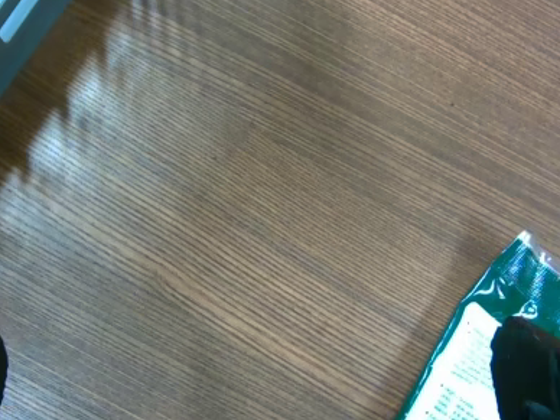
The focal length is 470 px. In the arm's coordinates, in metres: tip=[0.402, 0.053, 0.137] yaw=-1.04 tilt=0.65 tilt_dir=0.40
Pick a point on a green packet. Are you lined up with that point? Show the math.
Green packet: at (526, 287)
Spot straight below the gripper: (218, 300)
Error right in the image ≈ 0.164 m
Error up in the image ≈ 0.007 m
Image right, in the arm's axes = (cos(yaw), sin(yaw)) = (cos(-1.04), sin(-1.04)) = (0.506, -0.862)
Image up, in the arm's axes = (-sin(yaw), cos(yaw)) = (0.862, 0.506)
Move = error right · image right + error up · image up = 0.164 · (0.506, -0.862) + 0.007 · (0.862, 0.506) = (0.089, -0.138) m
Target = tip + move = (0.402, 0.053) + (0.089, -0.138) = (0.491, -0.085) m
Length of the move = √(0.089² + (-0.138)²) = 0.164 m
Lined up (within 0.02 m)? 0.164 ≥ 0.02, so no
